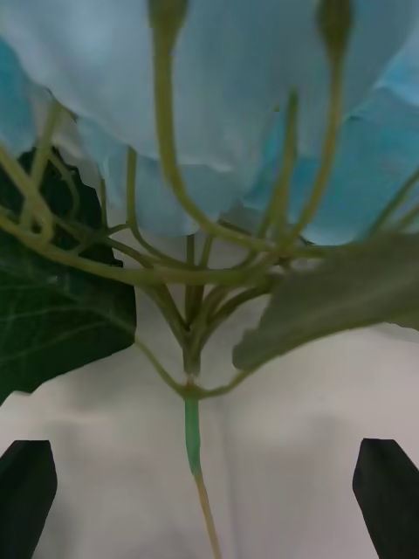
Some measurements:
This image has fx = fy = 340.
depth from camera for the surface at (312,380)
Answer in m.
0.131
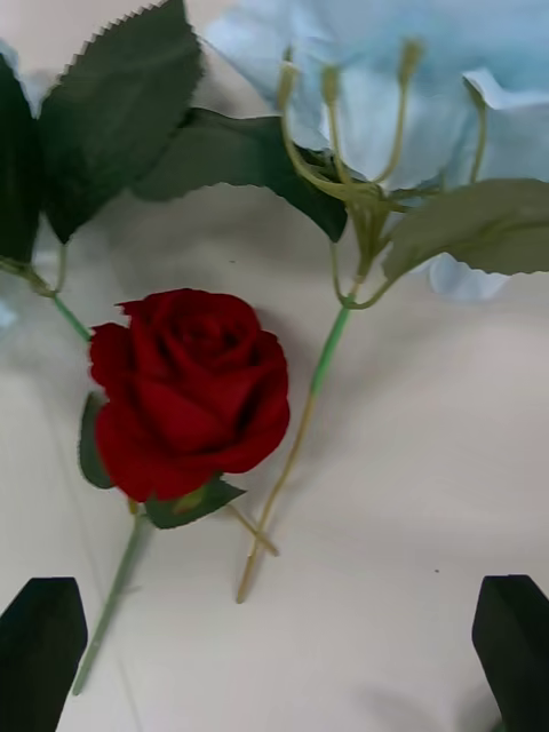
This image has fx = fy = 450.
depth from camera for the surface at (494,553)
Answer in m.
0.231
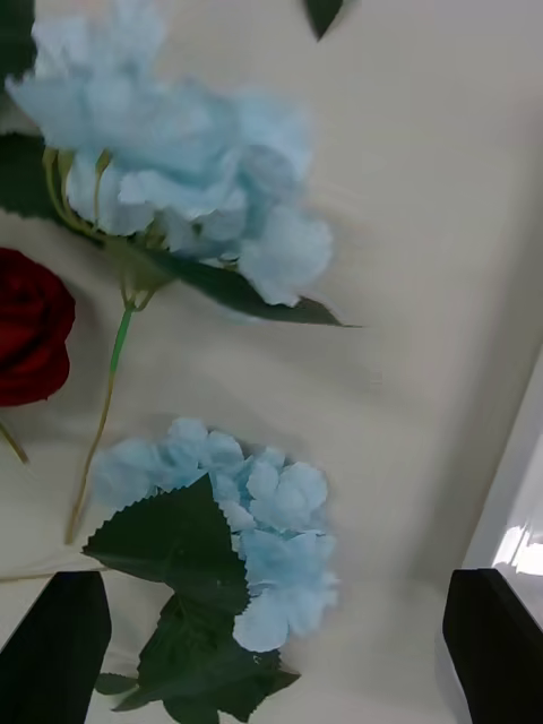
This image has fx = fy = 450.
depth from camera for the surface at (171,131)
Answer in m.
0.134
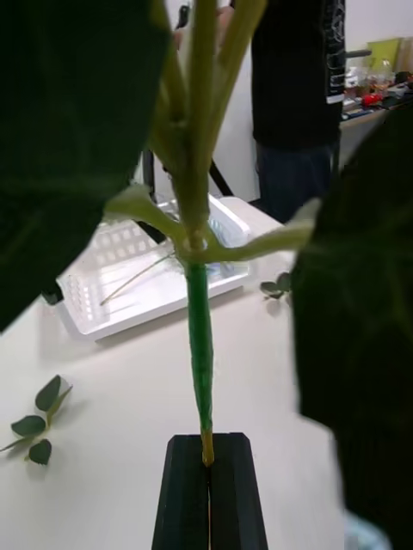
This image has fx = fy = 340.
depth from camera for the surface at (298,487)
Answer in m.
0.372
